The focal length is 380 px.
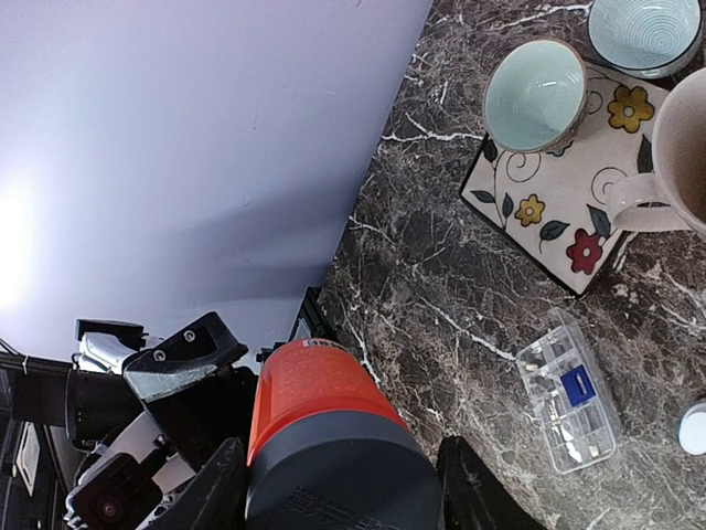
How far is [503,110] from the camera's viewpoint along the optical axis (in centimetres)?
33.6

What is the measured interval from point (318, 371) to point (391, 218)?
0.480 metres

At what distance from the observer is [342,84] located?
626mm

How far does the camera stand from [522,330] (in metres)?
0.353

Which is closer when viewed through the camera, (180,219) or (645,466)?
(645,466)

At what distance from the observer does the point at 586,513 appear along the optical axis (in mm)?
240

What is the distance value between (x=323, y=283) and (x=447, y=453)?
2.223 ft

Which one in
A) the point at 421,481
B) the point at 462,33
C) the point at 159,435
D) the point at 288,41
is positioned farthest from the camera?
the point at 288,41

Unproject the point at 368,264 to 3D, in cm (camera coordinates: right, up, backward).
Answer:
(4.4, 0.2, -62.5)

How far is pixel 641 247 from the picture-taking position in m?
0.252

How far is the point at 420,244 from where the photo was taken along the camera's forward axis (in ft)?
1.693

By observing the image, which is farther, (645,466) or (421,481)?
(645,466)

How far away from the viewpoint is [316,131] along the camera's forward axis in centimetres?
65.3

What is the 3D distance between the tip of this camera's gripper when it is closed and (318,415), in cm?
1.4

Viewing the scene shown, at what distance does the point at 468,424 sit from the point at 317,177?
49.9cm

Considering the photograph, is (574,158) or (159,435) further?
(574,158)

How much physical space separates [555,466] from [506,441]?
0.064m

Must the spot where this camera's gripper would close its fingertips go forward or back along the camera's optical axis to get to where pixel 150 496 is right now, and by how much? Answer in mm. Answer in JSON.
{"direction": "forward", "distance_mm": 67}

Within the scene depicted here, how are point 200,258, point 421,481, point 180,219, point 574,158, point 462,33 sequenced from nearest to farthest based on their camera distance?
point 421,481, point 574,158, point 462,33, point 180,219, point 200,258

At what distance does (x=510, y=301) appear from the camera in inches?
14.68

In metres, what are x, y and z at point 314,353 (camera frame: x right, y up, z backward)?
(-0.011, -0.036, -0.151)

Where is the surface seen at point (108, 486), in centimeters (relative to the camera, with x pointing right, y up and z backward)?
(-12.1, -11.3, -14.6)

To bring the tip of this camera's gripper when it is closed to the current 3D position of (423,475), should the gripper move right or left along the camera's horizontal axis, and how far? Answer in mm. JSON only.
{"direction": "right", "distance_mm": 19}

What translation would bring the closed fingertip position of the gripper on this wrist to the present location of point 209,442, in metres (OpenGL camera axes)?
(-0.074, -0.045, -0.091)

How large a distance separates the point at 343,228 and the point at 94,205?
487mm

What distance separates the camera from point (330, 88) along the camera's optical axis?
0.623 meters

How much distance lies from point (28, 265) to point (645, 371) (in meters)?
0.916
